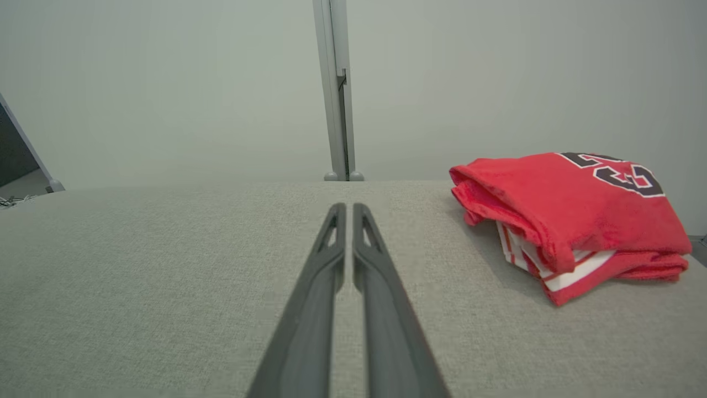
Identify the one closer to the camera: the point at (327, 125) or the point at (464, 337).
The point at (464, 337)
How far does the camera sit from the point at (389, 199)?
About 0.381 m
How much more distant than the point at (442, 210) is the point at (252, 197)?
About 0.068 m
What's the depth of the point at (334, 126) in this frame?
About 0.693 m
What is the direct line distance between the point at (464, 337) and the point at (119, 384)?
About 0.254 m
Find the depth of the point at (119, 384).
About 0.184 m
